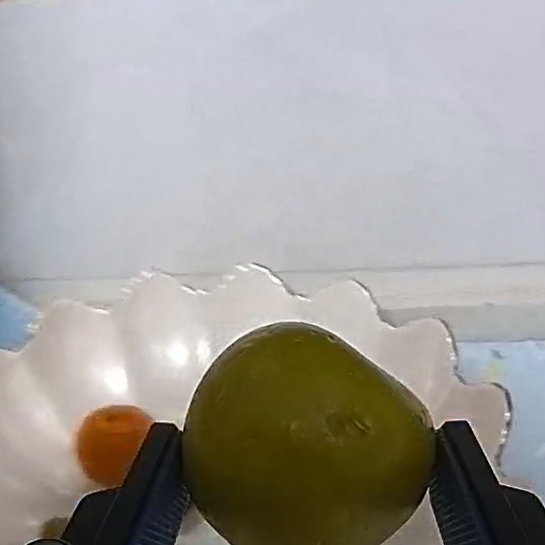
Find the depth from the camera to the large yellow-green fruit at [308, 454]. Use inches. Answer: 3.9
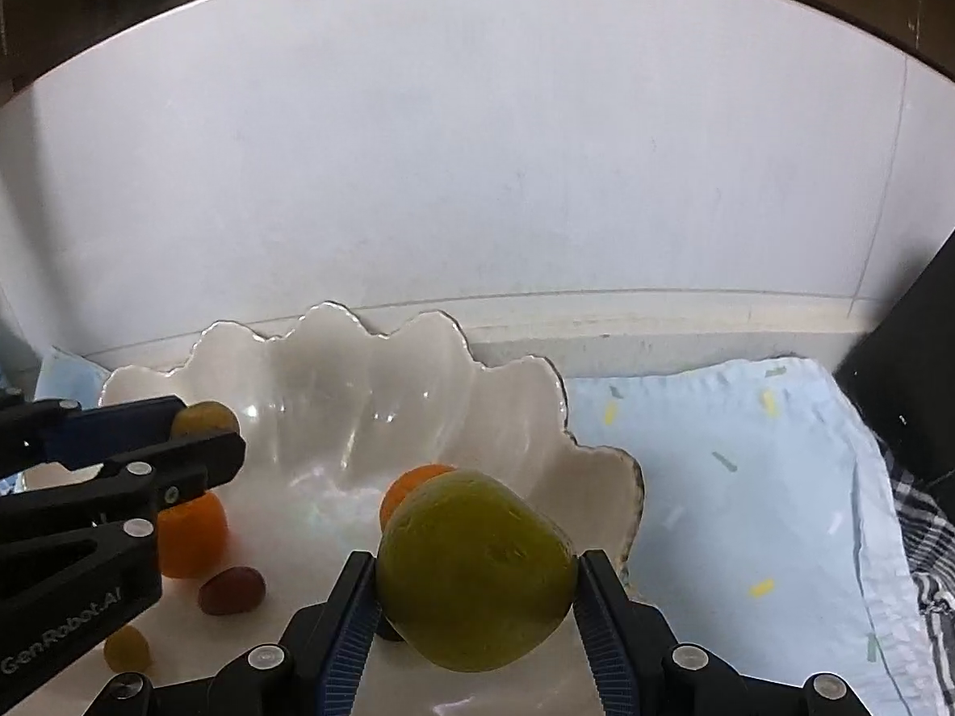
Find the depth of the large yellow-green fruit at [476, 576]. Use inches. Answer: 3.9
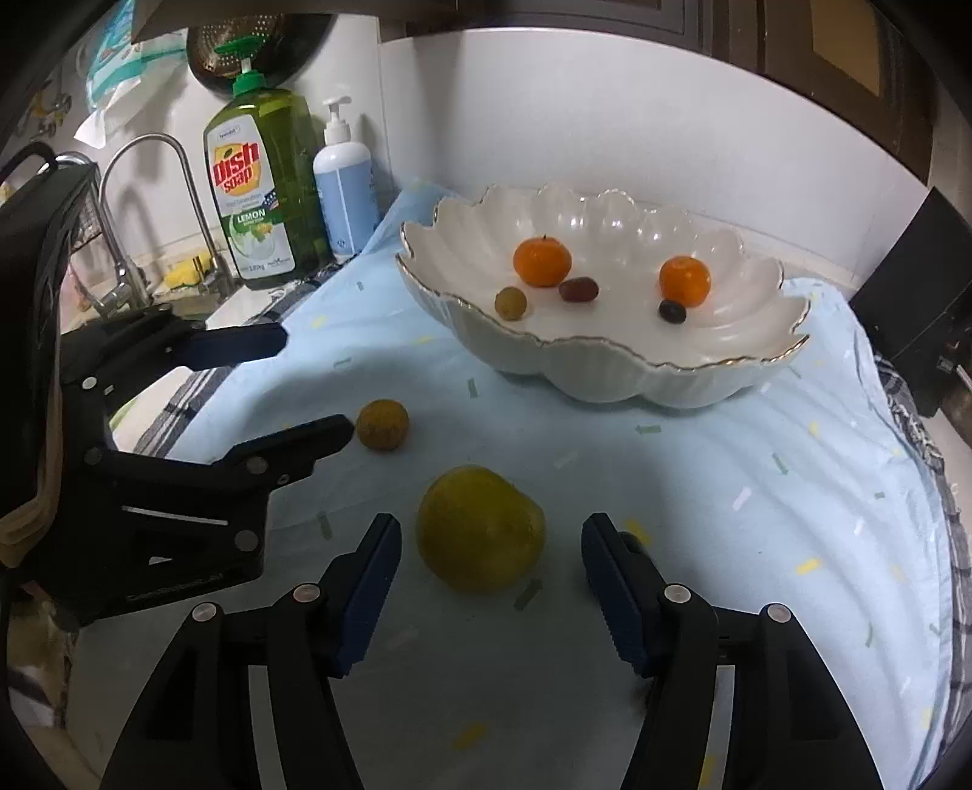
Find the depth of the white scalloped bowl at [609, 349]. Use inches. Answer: 5.1
